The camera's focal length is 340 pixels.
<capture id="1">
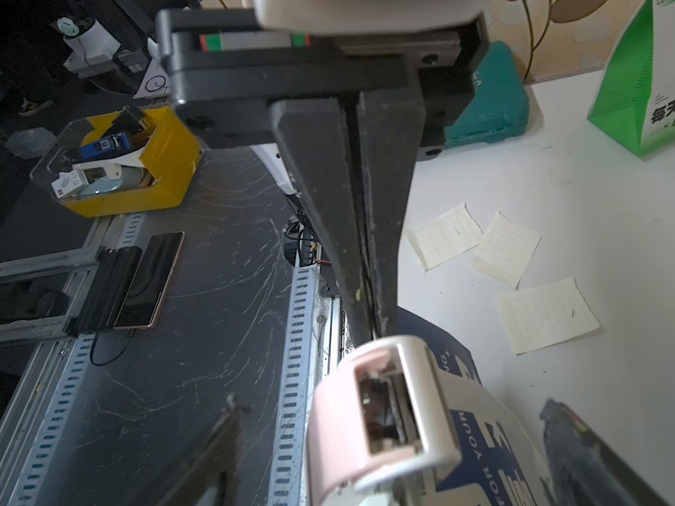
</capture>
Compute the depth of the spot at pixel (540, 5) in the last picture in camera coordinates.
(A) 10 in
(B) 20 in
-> B
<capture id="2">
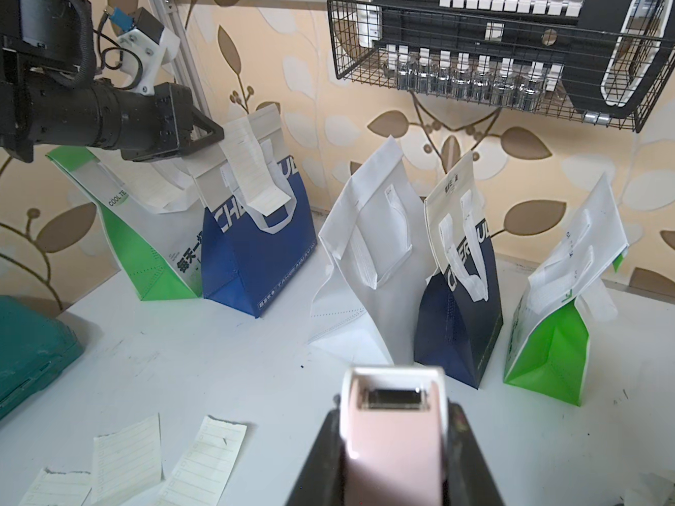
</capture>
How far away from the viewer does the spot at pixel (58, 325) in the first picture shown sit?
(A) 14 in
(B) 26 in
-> B
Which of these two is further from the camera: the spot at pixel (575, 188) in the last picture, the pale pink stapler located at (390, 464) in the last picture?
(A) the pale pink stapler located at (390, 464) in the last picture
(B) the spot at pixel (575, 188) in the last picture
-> B
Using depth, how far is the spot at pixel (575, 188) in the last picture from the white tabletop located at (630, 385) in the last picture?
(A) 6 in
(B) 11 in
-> B
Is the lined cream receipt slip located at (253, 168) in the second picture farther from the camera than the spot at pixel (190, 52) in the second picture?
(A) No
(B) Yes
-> A
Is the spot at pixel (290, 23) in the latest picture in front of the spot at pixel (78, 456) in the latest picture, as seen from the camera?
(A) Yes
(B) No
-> B
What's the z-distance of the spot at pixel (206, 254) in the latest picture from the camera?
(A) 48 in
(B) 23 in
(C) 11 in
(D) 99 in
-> B
